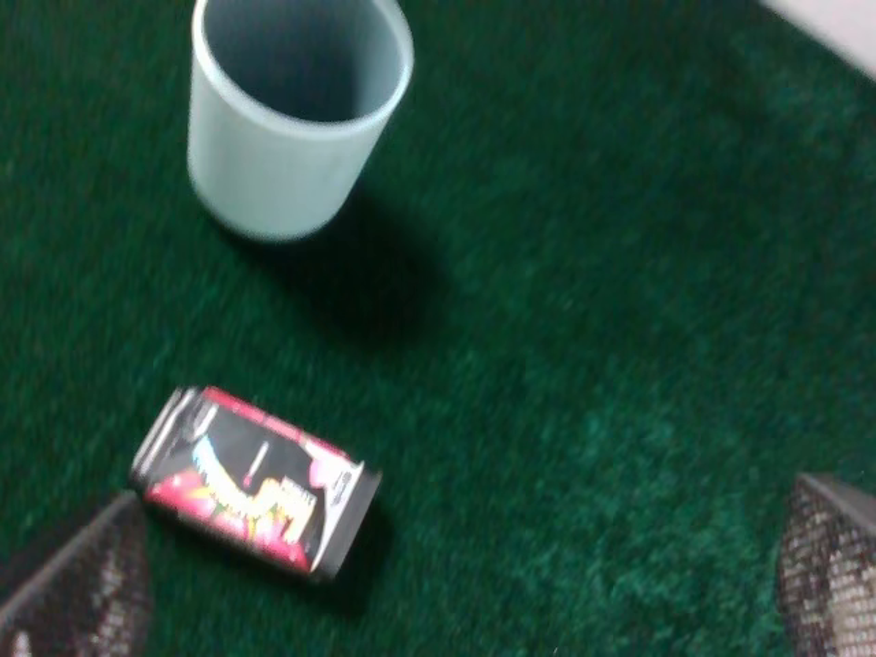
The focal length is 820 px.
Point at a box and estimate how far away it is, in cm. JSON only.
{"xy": [256, 479], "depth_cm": 28.2}
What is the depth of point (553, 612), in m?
0.344
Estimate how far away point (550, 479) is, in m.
0.362
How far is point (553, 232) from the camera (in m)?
0.405
